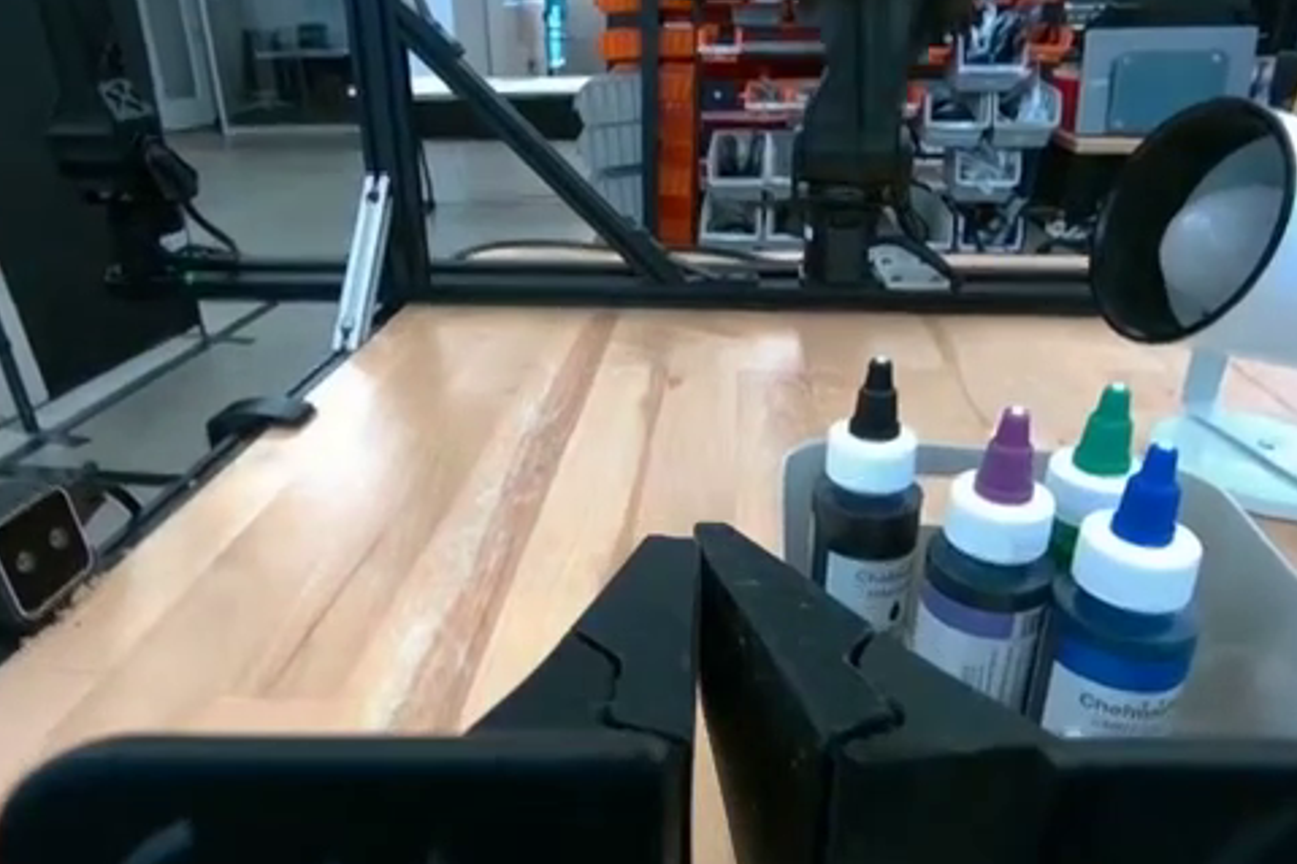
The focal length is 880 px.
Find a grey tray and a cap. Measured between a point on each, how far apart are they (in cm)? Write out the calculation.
Grey tray: pixel (1287, 683), depth ~ 23.2 cm
Cap: pixel (1106, 442), depth ~ 24.6 cm
Gap in the image plane ~ 7.5 cm
Depth gap = 24.6 - 23.2 = 1.4 cm
Distance = sqrt(gap in the image plane**2 + depth gap**2) = sqrt(7.5**2 + 1.4**2) = 7.6 cm
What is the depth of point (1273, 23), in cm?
332.9
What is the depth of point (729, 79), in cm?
234.7
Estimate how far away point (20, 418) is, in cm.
240.2
